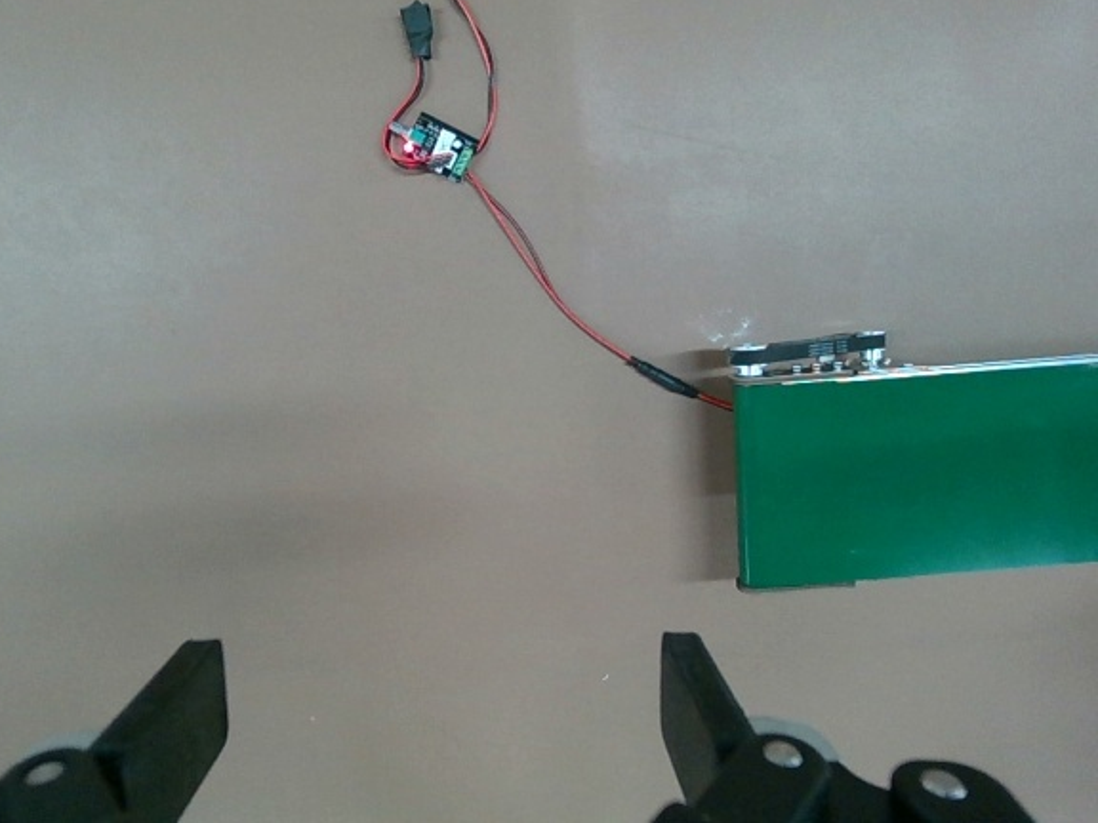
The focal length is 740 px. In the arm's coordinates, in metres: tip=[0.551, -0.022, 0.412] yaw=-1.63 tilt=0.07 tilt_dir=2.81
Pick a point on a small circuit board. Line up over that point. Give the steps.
Small circuit board: pixel (439, 141)
Where the gripper would land: (490, 372)
Gap right in the image: about -0.034 m
Gap up in the image: about 0.174 m
Image right, in the arm's axes = (cos(yaw), sin(yaw)) = (cos(-1.63), sin(-1.63)) = (-0.059, -0.998)
Image up, in the arm's axes = (-sin(yaw), cos(yaw)) = (0.998, -0.059)
Move = gap right * image right + gap up * image up = -0.034 * (-0.059, -0.998) + 0.174 * (0.998, -0.059) = (0.176, 0.024) m
Goal = tip + move = (0.551, -0.022) + (0.176, 0.024) = (0.727, 0.002) m
Length of the move = sqrt(0.176^2 + 0.024^2) = 0.178 m
Lined up already (within 0.02 m)? 0.178 >= 0.02, so no
